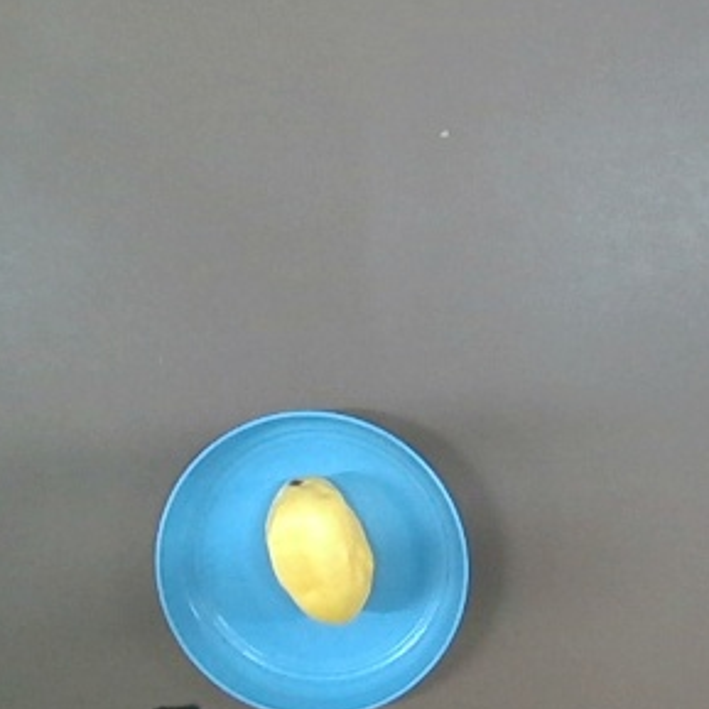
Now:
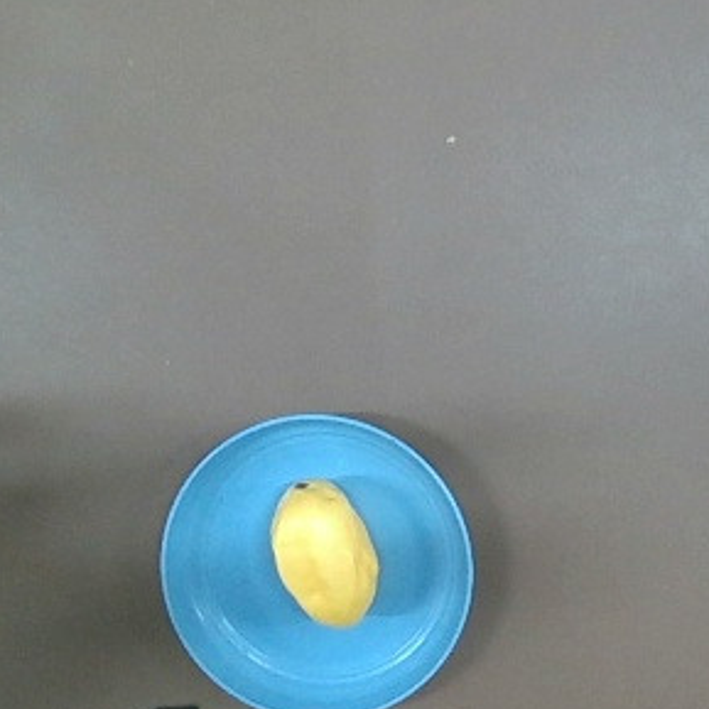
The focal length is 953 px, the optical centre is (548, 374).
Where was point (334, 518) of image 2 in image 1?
[329, 515]
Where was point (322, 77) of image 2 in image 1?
[315, 72]
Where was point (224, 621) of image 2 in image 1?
[220, 619]
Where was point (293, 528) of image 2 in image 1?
[287, 525]
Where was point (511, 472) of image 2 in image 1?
[506, 468]
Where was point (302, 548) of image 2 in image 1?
[297, 545]
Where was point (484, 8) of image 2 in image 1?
[477, 2]
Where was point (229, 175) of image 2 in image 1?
[222, 171]
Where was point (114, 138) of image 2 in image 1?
[105, 134]
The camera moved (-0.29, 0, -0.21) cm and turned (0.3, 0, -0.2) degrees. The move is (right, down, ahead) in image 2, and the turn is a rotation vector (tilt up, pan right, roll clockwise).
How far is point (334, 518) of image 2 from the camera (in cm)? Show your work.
Same point in image 1: (329, 515)
Lens distortion: small
Without the rotation = (329, 515) rotated by (-0.3, 0, 0.2) degrees = (328, 519)
Parallax in x = 328 − 334 = -6 px, too small to triangulate
Depth ≈ 55.1 cm
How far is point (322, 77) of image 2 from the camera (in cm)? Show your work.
Same point in image 1: (315, 72)
Lens distortion: small
Without the rotation = (315, 72) rotated by (-0.3, 0, 0.2) degrees = (316, 77)
Parallax in x = 316 − 322 = -6 px, too small to triangulate
Depth ≈ 59.1 cm
